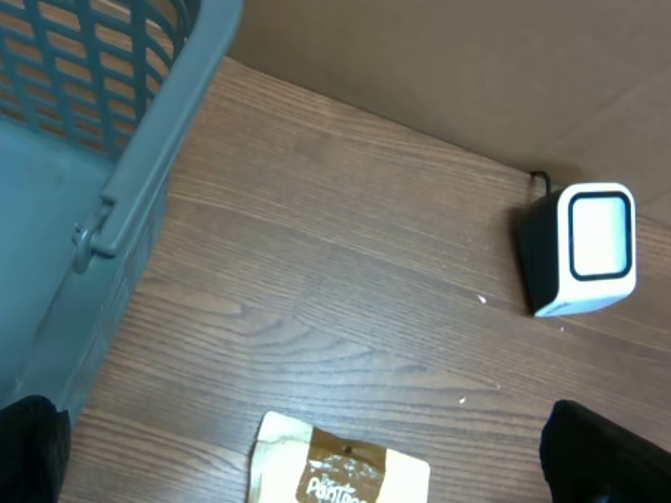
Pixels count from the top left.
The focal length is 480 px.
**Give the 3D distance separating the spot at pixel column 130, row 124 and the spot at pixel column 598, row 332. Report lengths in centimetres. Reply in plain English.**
Around 51.3 centimeters.

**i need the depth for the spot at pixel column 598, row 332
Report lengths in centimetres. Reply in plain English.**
Looks like 54.3 centimeters.

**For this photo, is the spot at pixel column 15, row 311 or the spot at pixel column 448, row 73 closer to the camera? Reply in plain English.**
That's the spot at pixel column 15, row 311.

